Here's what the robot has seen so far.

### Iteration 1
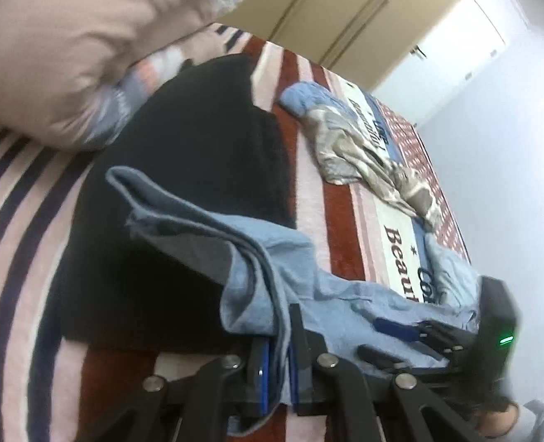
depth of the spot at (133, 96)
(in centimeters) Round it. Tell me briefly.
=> Roughly 30 cm from the viewpoint.
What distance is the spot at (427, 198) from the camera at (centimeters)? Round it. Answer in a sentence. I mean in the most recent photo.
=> The depth is 59 cm.
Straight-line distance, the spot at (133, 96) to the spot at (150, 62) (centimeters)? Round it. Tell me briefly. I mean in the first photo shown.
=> Around 10 cm.

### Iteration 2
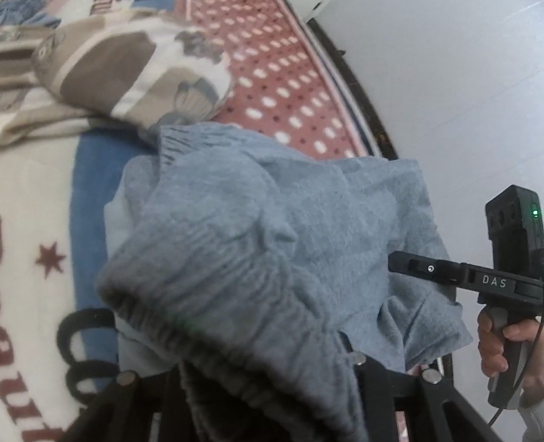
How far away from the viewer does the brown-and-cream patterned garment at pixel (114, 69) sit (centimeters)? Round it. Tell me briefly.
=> Roughly 15 cm.
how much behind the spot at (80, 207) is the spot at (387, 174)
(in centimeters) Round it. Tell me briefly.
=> 6 cm.
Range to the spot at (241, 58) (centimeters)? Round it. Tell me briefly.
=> 32 cm.
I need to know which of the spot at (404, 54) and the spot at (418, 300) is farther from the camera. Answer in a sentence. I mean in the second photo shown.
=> The spot at (404, 54) is farther.
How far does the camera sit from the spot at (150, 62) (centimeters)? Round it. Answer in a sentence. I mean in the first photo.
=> I'd estimate 34 cm.
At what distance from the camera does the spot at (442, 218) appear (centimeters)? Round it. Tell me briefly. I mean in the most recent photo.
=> Roughly 127 cm.
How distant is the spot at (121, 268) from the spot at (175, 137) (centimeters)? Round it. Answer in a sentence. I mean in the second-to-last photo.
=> The distance is about 18 cm.
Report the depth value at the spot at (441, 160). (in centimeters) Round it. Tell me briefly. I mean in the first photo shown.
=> About 217 cm from the camera.
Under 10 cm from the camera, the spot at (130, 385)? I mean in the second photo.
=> Yes
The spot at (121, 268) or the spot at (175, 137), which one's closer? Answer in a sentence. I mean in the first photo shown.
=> That would be the spot at (121, 268).
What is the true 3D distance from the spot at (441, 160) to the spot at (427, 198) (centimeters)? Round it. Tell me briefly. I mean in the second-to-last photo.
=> roughly 215 cm
